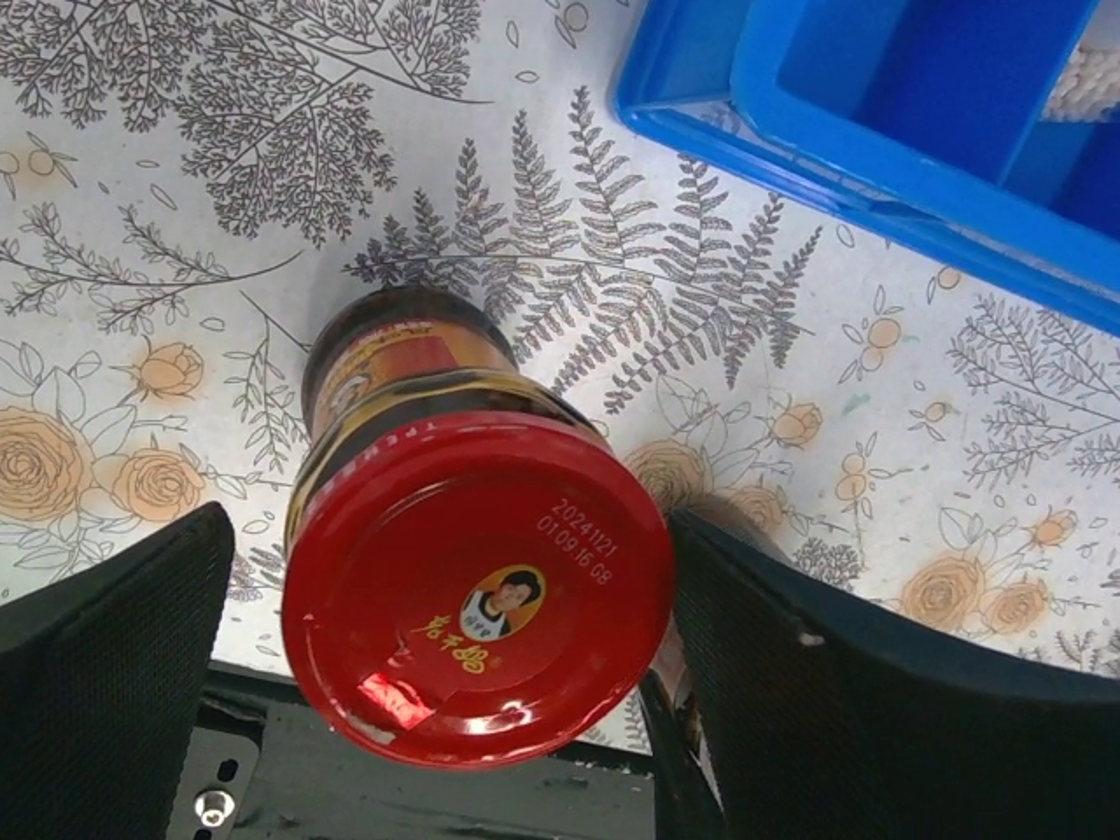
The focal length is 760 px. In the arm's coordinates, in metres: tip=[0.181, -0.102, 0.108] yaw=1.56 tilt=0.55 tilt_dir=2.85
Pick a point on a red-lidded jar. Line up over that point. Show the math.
Red-lidded jar: pixel (480, 604)
Going straight down, the gripper lands at: (449, 522)
Error right in the picture ≈ 0.000 m
Error up in the picture ≈ 0.002 m
Picture right, in the arm's axes = (cos(yaw), sin(yaw)) = (cos(1.56), sin(1.56)) = (0.011, 1.000)
Picture up, in the arm's axes = (-sin(yaw), cos(yaw)) = (-1.000, 0.011)
Move = error right × picture right + error up × picture up = 0.000 × (0.011, 1.000) + 0.002 × (-1.000, 0.011) = (-0.002, 0.000) m
New position = tip + move = (0.181, -0.102) + (-0.002, 0.000) = (0.179, -0.102) m
Distance to move = √((-0.002)² + 0.000²) = 0.002 m
Lined up already (within 0.02 m)? 0.002 < 0.02, so yes
